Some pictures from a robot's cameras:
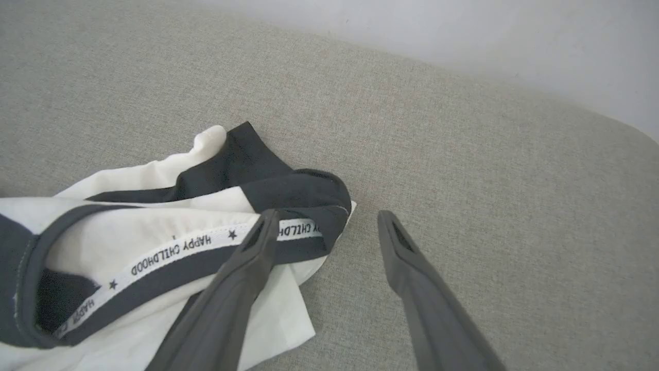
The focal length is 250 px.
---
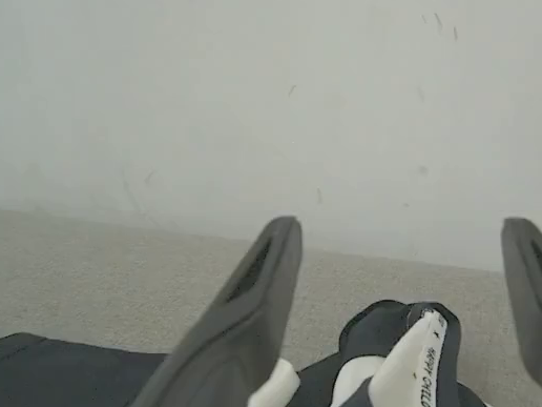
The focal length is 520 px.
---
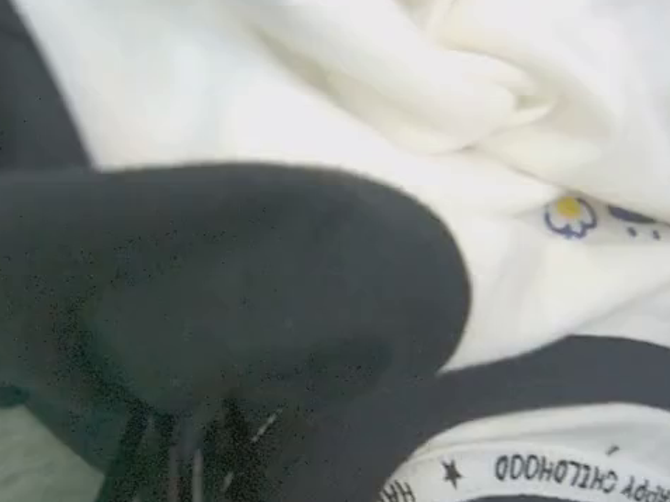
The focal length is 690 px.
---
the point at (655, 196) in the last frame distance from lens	7 in
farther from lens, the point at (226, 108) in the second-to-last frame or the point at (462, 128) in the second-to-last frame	the point at (226, 108) in the second-to-last frame
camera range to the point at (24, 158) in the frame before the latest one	31 in
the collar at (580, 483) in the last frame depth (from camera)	6 in
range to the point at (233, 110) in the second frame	25 in
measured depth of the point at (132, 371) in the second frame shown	13 in
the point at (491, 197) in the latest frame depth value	6 in
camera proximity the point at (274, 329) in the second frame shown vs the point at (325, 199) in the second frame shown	the point at (274, 329) in the second frame shown
